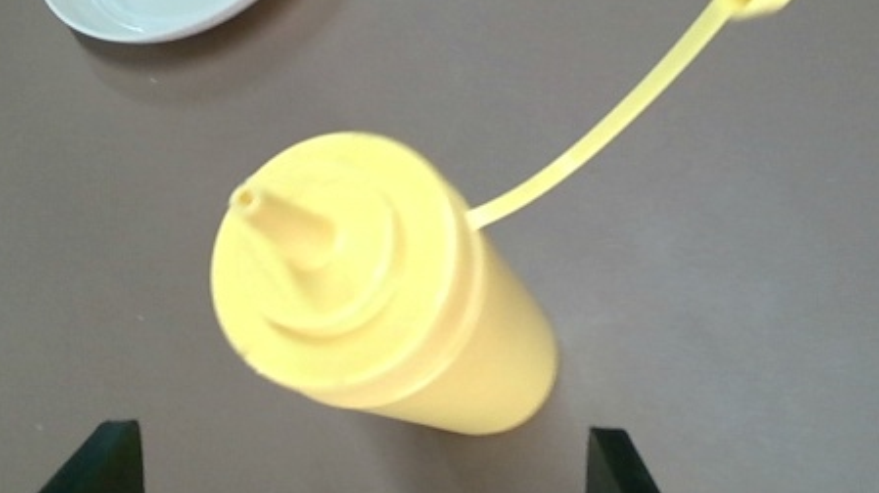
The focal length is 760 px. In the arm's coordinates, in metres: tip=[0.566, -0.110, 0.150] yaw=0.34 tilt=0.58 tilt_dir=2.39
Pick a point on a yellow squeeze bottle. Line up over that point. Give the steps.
Yellow squeeze bottle: at (367, 294)
Spot straight below the gripper: (504, 460)
Offset right in the picture ≈ 0.006 m, after correcting for the viewing angle (in raw pixels, the point is left of the landing spot)
Offset up in the picture ≈ 0.029 m
Picture right, in the arm's axes = (cos(yaw), sin(yaw)) = (cos(0.34), sin(0.34)) = (0.943, 0.333)
Picture up, in the arm's axes = (-sin(yaw), cos(yaw)) = (-0.333, 0.943)
Move = offset right · picture right + offset up · picture up = 0.006 · (0.943, 0.333) + 0.029 · (-0.333, 0.943) = (-0.004, 0.029) m
New position = tip + move = (0.566, -0.110) + (-0.004, 0.029) = (0.562, -0.081) m
Distance to move = √((-0.004)² + 0.029²) = 0.029 m
Already lined up (within 0.02 m)? 0.029 ≥ 0.02, so no
